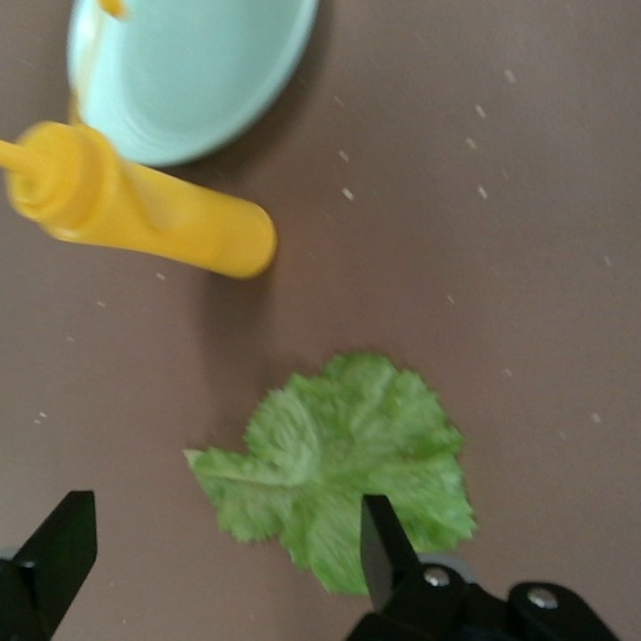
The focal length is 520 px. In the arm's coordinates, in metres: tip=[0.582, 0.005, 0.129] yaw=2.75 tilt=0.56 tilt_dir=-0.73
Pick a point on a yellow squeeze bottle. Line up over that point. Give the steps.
Yellow squeeze bottle: pixel (90, 196)
Going straight down, the gripper lands at: (364, 447)
Error right in the image ≈ -0.062 m
Error up in the image ≈ 0.112 m
Image right, in the arm's axes = (cos(yaw), sin(yaw)) = (cos(2.75), sin(2.75)) = (-0.924, 0.382)
Image up, in the arm's axes = (-sin(yaw), cos(yaw)) = (-0.382, -0.924)
Move = error right × image right + error up × image up = -0.062 × (-0.924, 0.382) + 0.112 × (-0.382, -0.924) = (0.015, -0.127) m
New position = tip + move = (0.582, 0.005) + (0.015, -0.127) = (0.597, -0.122) m
Length of the move = √(0.015² + (-0.127)²) = 0.128 m
Already lined up (within 0.02 m)? 0.128 ≥ 0.02, so no
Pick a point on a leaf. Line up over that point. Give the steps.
Leaf: pixel (347, 433)
Going straight down, the gripper lands at: (364, 447)
Error right in the image ≈ -0.008 m
Error up in the image ≈ 0.007 m
Image right, in the arm's axes = (cos(yaw), sin(yaw)) = (cos(2.75), sin(2.75)) = (-0.924, 0.382)
Image up, in the arm's axes = (-sin(yaw), cos(yaw)) = (-0.382, -0.924)
Move = error right × image right + error up × image up = -0.008 × (-0.924, 0.382) + 0.007 × (-0.382, -0.924) = (0.005, -0.010) m
New position = tip + move = (0.582, 0.005) + (0.005, -0.010) = (0.587, -0.005) m
Length of the move = √(0.005² + (-0.010)²) = 0.011 m
Already lined up (within 0.02 m)? 0.011 < 0.02, so yes
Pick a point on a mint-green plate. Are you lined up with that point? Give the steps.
Mint-green plate: pixel (187, 72)
Going straight down, the gripper lands at: (364, 447)
Error right in the image ≈ -0.120 m
Error up in the image ≈ 0.241 m
Image right, in the arm's axes = (cos(yaw), sin(yaw)) = (cos(2.75), sin(2.75)) = (-0.924, 0.382)
Image up, in the arm's axes = (-sin(yaw), cos(yaw)) = (-0.382, -0.924)
Move = error right × image right + error up × image up = -0.120 × (-0.924, 0.382) + 0.241 × (-0.382, -0.924) = (0.019, -0.269) m
New position = tip + move = (0.582, 0.005) + (0.019, -0.269) = (0.601, -0.264) m
Length of the move = √(0.019² + (-0.269)²) = 0.270 m
Lined up (within 0.02 m)? 0.270 ≥ 0.02, so no
